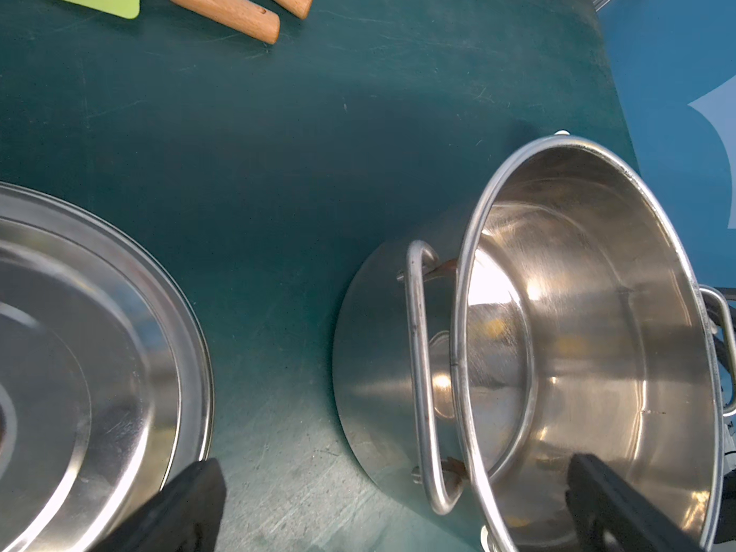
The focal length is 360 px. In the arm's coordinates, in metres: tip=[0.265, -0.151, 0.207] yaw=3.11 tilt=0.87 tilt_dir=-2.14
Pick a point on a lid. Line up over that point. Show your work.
Lid: at (52, 369)
Spot straight below the gripper: (258, 381)
Offset right in the picture: about -0.110 m
Offset up in the picture: about 0.014 m
Picture right, in the arm's axes = (cos(yaw), sin(yaw)) = (cos(3.11), sin(3.11)) = (-1.000, 0.032)
Picture up, in the arm's axes = (-sin(yaw), cos(yaw)) = (-0.032, -1.000)
Move = offset right * picture right + offset up * picture up = -0.110 * (-1.000, 0.032) + 0.014 * (-0.032, -1.000) = (0.110, -0.018) m
Goal = tip + move = (0.265, -0.151) + (0.110, -0.018) = (0.375, -0.169) m
Distance to move = sqrt(0.110^2 + (-0.018)^2) = 0.111 m
Already lined up (within 0.02 m)? 0.111 >= 0.02, so no
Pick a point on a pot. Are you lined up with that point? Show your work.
Pot: at (535, 346)
Spot straight below the gripper: (258, 381)
Offset right in the picture: about 0.294 m
Offset up in the picture: about 0.018 m
Picture right, in the arm's axes = (cos(yaw), sin(yaw)) = (cos(3.11), sin(3.11)) = (-1.000, 0.032)
Picture up, in the arm's axes = (-sin(yaw), cos(yaw)) = (-0.032, -1.000)
Move = offset right * picture right + offset up * picture up = 0.294 * (-1.000, 0.032) + 0.018 * (-0.032, -1.000) = (-0.295, -0.009) m
Goal = tip + move = (0.265, -0.151) + (-0.295, -0.009) = (-0.030, -0.160) m
Distance to move = sqrt((-0.295)^2 + (-0.009)^2) = 0.295 m
Lined up (within 0.02 m)? 0.295 >= 0.02, so no
